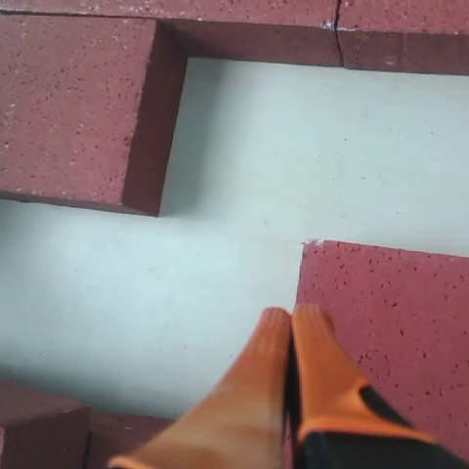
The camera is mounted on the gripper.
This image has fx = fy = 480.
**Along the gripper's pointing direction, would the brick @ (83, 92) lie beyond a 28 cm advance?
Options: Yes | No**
No

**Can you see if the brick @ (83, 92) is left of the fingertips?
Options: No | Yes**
Yes

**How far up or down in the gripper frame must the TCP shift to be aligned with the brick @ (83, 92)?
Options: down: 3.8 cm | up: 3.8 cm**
up: 3.8 cm

